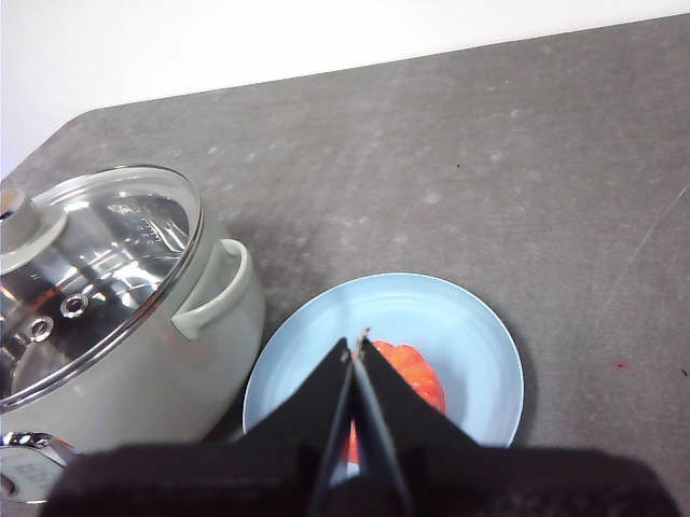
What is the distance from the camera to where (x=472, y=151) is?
1.785ft

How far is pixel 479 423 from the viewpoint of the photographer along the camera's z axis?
1.074 ft

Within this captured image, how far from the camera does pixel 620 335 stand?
0.346 m

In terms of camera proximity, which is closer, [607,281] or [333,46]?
[607,281]

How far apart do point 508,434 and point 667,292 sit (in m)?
0.169

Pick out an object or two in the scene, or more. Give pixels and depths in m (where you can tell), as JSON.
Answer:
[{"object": "lid", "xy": [96, 269], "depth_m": 0.455}, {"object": "pumpkin", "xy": [414, 376]}]

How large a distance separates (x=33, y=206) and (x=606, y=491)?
1.217ft

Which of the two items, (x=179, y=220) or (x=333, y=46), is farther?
(x=333, y=46)

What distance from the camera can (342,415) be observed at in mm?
98

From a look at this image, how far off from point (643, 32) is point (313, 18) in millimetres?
454

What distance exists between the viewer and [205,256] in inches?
13.19

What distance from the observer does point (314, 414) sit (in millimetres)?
88

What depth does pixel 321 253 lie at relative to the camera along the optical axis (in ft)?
1.620

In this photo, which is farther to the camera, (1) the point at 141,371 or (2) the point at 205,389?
(2) the point at 205,389

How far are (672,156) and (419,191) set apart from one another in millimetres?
235

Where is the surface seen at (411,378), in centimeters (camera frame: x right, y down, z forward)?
(3.6, 7.7, 30.5)

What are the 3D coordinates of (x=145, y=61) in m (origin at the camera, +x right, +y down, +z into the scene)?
(-0.373, -0.349, 0.873)

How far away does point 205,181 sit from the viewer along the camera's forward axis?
0.659 m
